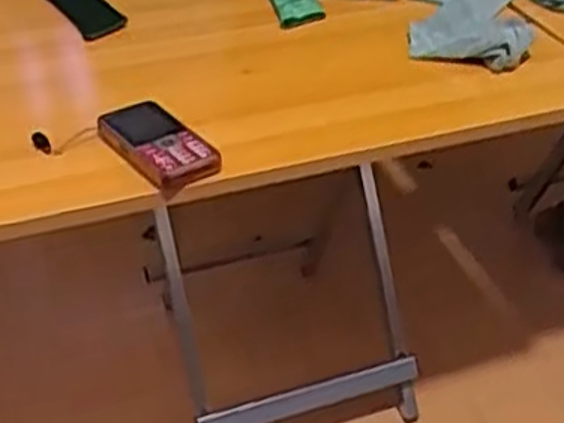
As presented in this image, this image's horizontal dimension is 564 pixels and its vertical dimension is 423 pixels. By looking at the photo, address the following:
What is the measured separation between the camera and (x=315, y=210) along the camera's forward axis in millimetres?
1342

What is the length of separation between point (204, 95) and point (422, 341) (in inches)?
32.77

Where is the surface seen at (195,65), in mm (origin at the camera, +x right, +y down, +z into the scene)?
(-96, -163, 1009)

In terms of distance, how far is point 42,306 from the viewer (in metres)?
1.62

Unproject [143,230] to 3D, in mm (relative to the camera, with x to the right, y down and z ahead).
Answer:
(-237, 32, 1567)

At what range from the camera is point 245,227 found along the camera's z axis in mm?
1374

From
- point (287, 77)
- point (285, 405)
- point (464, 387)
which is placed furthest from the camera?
point (464, 387)

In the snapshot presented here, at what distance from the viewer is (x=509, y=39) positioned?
0.88 meters

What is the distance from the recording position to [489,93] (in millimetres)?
917

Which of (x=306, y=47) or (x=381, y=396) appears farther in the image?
(x=381, y=396)

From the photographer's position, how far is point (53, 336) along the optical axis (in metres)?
1.63

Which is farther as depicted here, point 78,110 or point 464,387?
point 464,387

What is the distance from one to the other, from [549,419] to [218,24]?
2.332 ft

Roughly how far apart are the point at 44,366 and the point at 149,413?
0.21m

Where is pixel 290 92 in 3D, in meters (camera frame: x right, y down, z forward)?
(0.009, -0.124, 0.931)

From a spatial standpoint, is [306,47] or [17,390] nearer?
[306,47]

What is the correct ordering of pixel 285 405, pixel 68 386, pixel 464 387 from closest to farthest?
pixel 285 405
pixel 464 387
pixel 68 386

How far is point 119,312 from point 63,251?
0.14 metres

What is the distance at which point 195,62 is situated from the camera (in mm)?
1013

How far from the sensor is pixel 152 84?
98.8 centimetres

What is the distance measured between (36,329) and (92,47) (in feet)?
2.56

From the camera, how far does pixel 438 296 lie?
61.93 inches

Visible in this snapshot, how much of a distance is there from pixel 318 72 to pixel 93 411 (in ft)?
2.94
